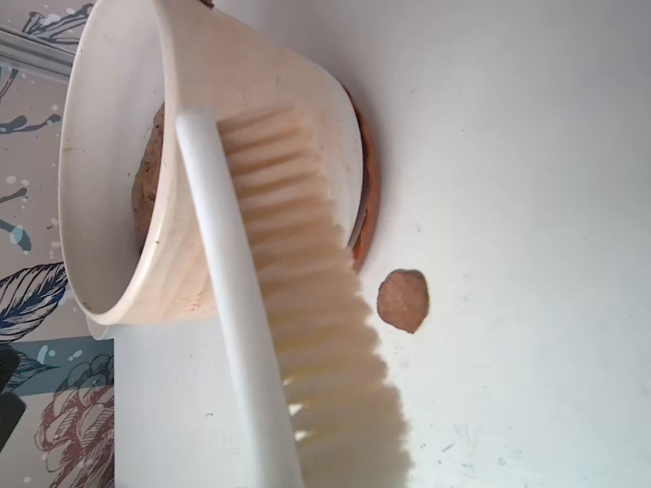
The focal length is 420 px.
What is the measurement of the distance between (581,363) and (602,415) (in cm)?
2.5

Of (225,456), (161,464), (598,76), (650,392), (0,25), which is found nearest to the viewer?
(650,392)

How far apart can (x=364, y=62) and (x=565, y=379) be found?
0.246 meters

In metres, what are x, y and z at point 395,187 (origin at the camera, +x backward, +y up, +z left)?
(-0.313, 0.037, -0.048)

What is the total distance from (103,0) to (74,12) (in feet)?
1.631

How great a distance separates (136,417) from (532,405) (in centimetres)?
56.2

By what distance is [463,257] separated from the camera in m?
0.275

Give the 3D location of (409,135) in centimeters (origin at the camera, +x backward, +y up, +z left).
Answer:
(-31.0, 7.0, -5.7)

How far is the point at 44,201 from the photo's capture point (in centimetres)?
68.9

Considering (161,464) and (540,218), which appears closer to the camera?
(540,218)

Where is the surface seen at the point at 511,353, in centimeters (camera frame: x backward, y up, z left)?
(-25.2, -6.0, -10.5)

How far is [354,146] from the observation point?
293 millimetres

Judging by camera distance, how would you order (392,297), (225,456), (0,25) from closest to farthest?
1. (392,297)
2. (225,456)
3. (0,25)

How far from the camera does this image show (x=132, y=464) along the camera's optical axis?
59.6cm

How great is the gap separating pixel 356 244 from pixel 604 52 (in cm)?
16.4

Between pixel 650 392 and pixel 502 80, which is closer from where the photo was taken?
pixel 650 392

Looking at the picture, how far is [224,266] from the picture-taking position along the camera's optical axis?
0.072 m

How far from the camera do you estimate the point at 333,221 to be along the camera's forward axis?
8.7cm

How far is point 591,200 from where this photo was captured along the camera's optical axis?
0.233 meters

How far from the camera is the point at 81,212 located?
325mm

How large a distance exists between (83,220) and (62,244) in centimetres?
2.7

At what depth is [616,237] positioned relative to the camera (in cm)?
22.5

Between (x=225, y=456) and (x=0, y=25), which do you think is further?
(x=0, y=25)
